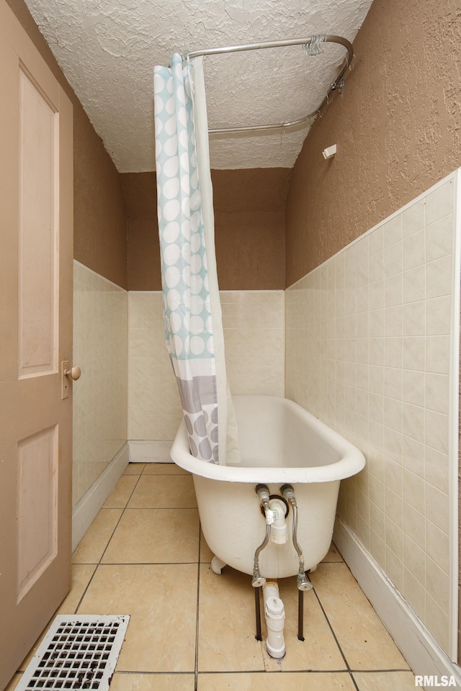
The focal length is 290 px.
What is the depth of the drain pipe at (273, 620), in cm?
83.5
